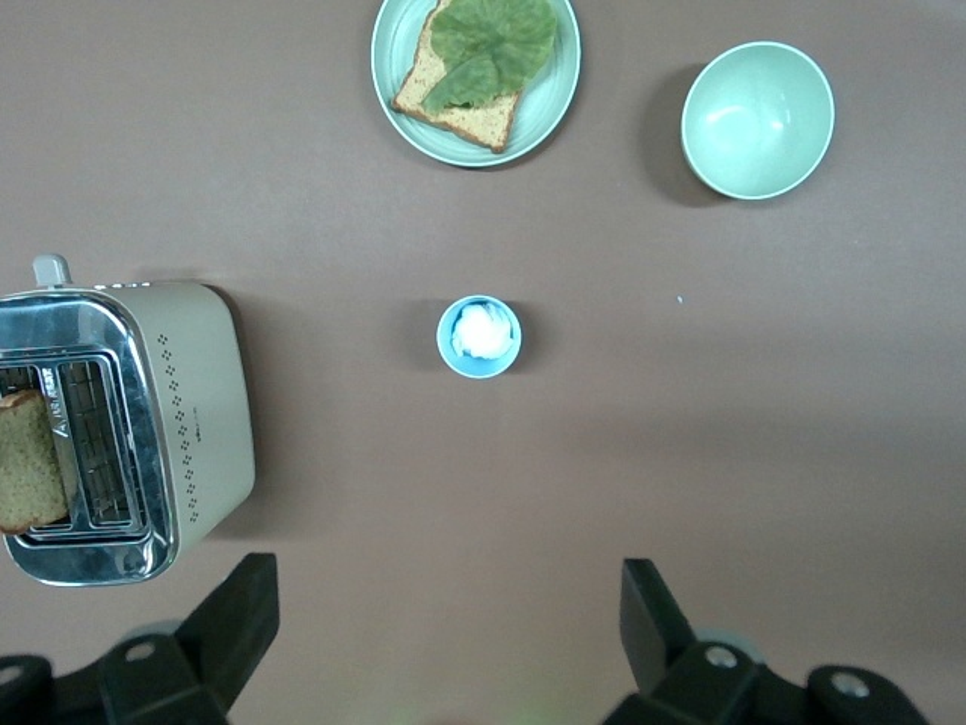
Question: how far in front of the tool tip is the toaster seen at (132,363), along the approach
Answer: 29.9 centimeters

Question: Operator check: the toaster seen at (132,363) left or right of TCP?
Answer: Left

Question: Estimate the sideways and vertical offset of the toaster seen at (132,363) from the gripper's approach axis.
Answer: 27.1 centimeters left and 4.1 centimeters up

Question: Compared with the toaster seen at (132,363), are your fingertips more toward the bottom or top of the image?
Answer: Bottom

